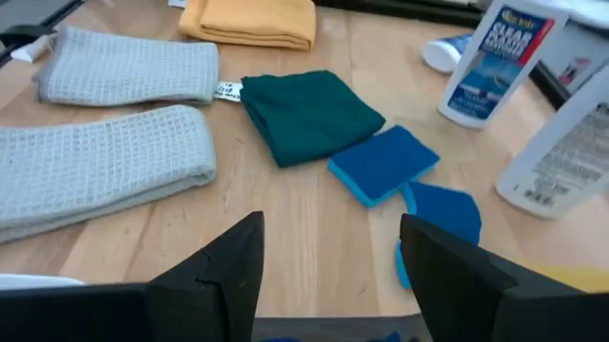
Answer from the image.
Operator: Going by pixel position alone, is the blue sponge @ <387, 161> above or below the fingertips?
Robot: above
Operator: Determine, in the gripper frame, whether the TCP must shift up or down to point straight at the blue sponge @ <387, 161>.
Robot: down
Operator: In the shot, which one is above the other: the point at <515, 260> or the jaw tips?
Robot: the jaw tips
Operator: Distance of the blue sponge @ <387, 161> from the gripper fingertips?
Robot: 22.1 cm
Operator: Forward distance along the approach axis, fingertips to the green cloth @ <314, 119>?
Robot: 23.6 cm
